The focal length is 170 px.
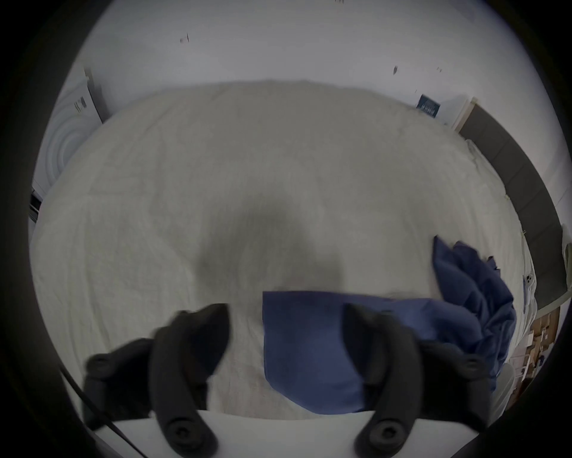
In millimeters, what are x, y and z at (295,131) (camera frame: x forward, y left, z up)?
(263, -16, 171)

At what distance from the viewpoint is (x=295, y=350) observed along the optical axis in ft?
0.382

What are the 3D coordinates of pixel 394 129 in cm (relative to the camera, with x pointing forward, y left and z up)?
(33.7, -28.5, 26.4)

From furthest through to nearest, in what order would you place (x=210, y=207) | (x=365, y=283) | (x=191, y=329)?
(x=210, y=207) > (x=365, y=283) > (x=191, y=329)

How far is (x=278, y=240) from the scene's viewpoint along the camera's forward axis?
161 mm

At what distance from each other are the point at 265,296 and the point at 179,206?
0.457 ft

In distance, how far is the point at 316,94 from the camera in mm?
415

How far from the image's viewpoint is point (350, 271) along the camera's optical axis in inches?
5.99

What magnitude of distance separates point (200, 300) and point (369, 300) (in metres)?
0.156

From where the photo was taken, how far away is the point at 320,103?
363mm

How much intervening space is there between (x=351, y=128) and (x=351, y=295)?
322 mm

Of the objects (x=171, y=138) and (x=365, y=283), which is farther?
(x=171, y=138)

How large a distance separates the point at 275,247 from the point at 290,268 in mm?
24

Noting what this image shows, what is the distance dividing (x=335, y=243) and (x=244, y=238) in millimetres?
89

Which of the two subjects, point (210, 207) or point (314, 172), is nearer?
point (210, 207)

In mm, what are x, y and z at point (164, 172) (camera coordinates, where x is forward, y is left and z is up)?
(194, 177, 82)

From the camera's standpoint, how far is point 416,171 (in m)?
0.250

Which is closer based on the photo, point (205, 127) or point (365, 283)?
point (365, 283)

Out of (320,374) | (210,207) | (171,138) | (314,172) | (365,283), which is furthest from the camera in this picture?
(171,138)

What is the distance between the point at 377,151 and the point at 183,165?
0.324 meters

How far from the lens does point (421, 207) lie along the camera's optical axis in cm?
20.4

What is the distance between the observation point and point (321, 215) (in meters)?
0.179

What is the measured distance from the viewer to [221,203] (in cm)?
17.6
